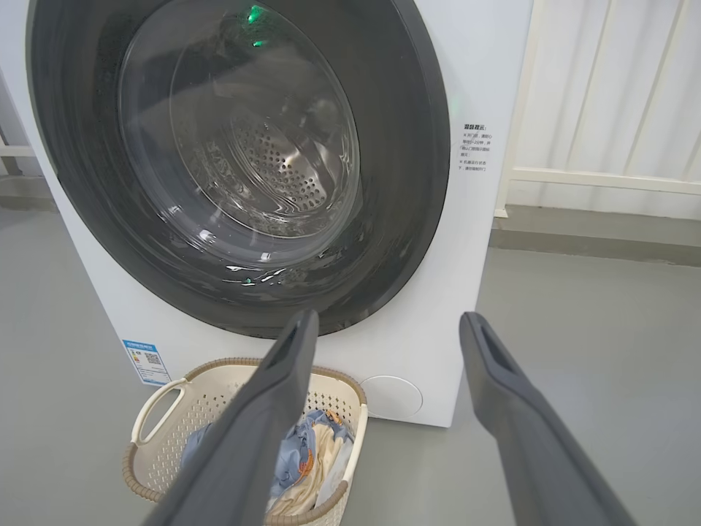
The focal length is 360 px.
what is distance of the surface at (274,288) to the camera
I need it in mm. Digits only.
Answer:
471
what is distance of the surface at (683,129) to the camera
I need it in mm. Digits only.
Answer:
966
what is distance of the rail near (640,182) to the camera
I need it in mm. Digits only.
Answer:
1024
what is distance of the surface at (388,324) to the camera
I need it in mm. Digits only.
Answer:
486
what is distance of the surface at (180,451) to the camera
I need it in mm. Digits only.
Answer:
527
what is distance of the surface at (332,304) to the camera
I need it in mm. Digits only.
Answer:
442
